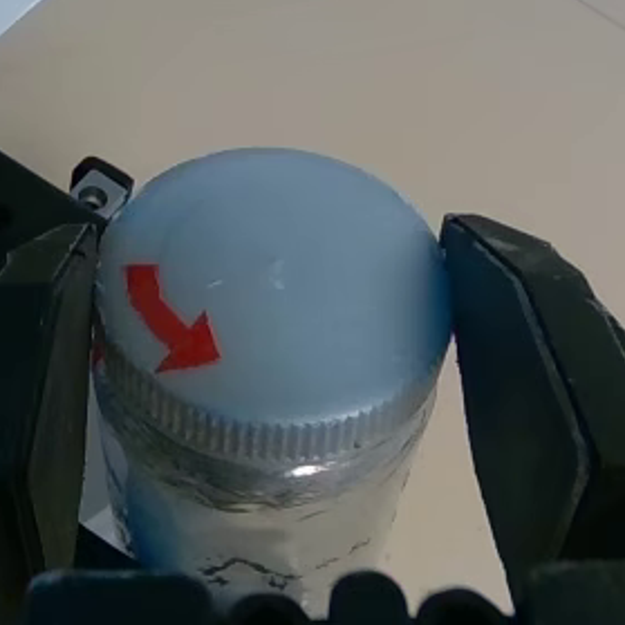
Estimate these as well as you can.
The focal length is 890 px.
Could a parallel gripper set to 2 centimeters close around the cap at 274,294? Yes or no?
No
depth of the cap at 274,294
That's 120 millimeters.
